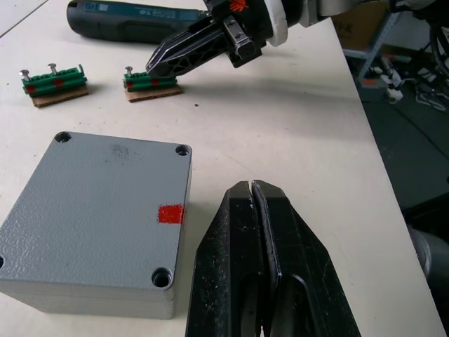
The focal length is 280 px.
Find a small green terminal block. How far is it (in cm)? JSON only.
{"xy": [55, 82], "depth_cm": 22.9}
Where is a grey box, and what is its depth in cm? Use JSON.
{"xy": [91, 229], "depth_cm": 11.2}
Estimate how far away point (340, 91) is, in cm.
30.1
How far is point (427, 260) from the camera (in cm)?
30.3
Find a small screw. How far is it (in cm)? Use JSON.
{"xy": [52, 66], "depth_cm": 22.3}
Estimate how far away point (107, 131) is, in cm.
22.2
